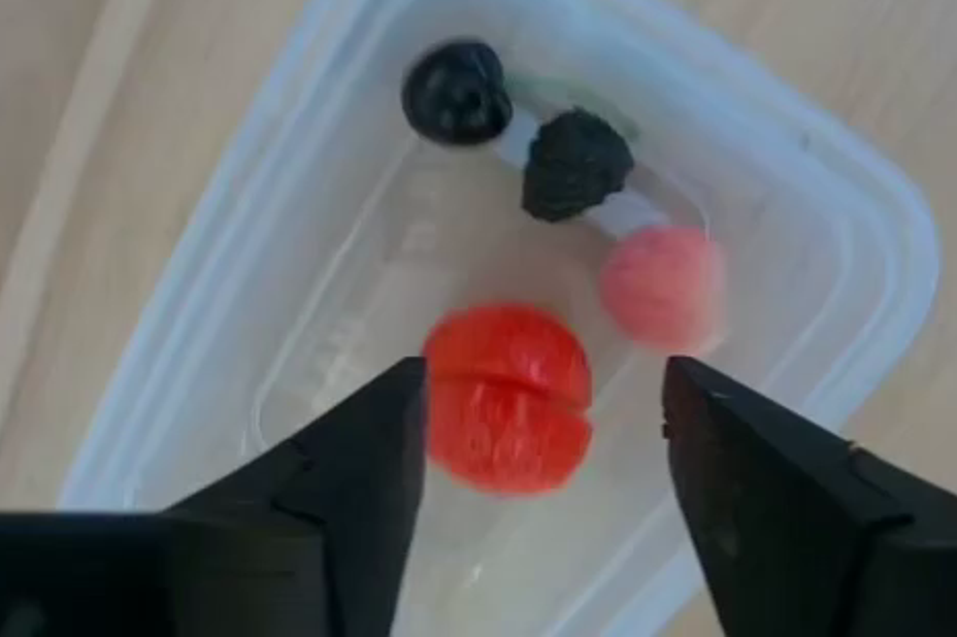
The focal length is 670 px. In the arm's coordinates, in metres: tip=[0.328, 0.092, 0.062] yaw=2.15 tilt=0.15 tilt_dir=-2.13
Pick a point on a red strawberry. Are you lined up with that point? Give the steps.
Red strawberry: pixel (508, 396)
Spot straight below the gripper: (532, 318)
Error right in the image ≈ -0.005 m
Error up in the image ≈ -0.016 m
Image right, in the arm's axes = (cos(yaw), sin(yaw)) = (cos(2.15), sin(2.15)) = (-0.547, 0.837)
Image up, in the arm's axes = (-sin(yaw), cos(yaw)) = (-0.837, -0.547)
Move = error right × image right + error up × image up = -0.005 × (-0.547, 0.837) + (-0.016) × (-0.837, -0.547) = (0.016, 0.005) m
Goal = tip + move = (0.328, 0.092) + (0.016, 0.005) = (0.344, 0.097) m
Distance to move = √(0.016² + 0.005²) = 0.017 m
Lined up (within 0.02 m)? 0.017 < 0.02, so yes
